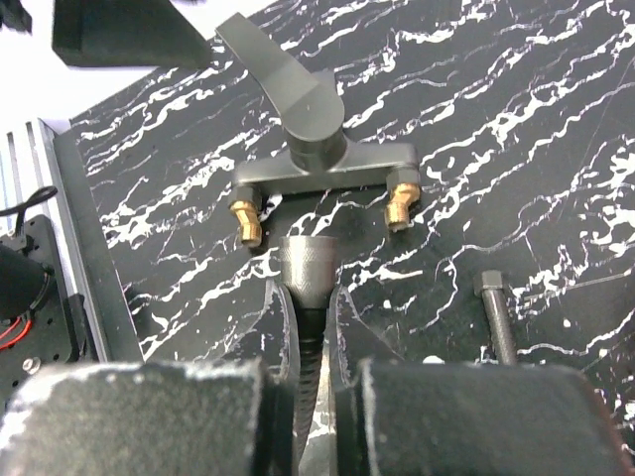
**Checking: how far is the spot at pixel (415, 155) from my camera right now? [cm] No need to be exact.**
34 cm

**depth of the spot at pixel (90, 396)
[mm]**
33 mm

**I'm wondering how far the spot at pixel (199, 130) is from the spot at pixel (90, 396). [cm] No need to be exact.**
47 cm

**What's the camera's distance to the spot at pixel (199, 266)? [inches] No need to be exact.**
14 in

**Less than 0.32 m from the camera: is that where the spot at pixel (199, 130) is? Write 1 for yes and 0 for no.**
0

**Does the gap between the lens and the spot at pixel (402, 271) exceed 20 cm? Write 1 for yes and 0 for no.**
1

